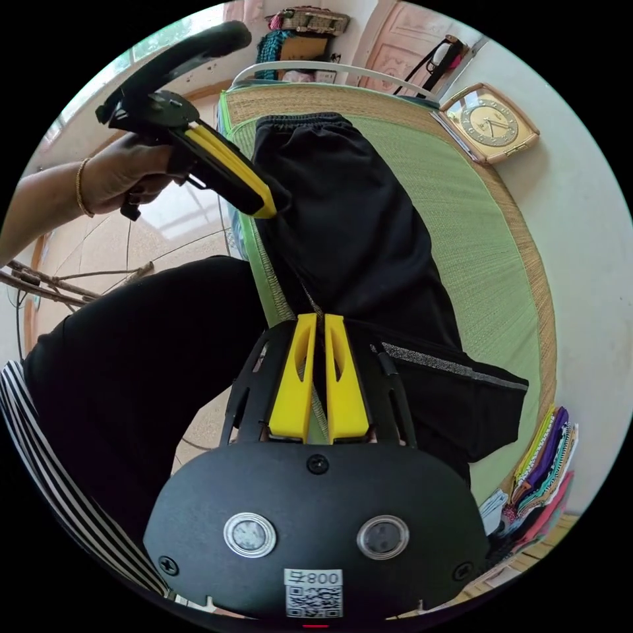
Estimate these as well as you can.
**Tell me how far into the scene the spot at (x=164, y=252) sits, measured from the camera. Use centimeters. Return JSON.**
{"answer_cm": 63.6}

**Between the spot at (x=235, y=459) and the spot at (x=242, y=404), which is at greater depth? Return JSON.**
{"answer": "spot at (x=242, y=404)"}

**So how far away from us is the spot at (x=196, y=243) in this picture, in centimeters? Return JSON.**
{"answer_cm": 66.8}

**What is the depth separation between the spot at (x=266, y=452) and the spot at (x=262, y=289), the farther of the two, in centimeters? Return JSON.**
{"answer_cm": 14.0}

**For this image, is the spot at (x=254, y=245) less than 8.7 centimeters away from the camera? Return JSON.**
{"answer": false}

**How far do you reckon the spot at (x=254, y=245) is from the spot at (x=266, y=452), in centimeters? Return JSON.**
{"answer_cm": 19.7}

